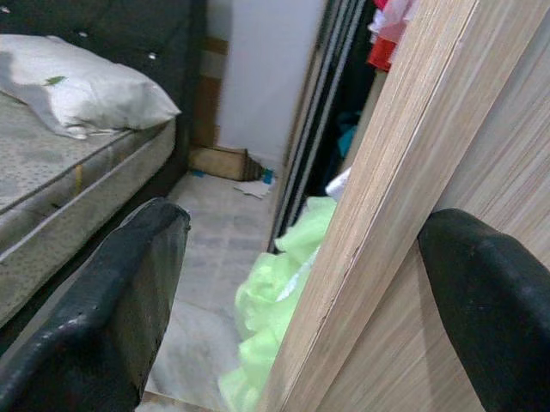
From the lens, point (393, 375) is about 5.0 inches away.
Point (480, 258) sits 2.8 inches from the camera.
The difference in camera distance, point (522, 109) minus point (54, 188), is -27.1 inches.
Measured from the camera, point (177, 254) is 3.7 inches away.
